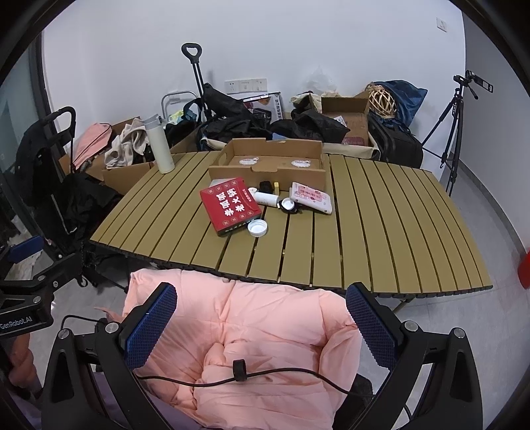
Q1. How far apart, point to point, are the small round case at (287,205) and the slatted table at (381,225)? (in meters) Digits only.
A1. 0.231

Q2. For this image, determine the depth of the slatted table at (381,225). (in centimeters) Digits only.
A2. 42.2

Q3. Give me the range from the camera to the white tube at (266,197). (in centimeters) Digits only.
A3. 48.3

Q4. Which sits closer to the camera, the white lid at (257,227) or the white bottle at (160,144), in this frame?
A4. white lid

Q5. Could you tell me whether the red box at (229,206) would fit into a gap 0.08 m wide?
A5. No

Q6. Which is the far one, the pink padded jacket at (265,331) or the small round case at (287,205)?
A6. small round case

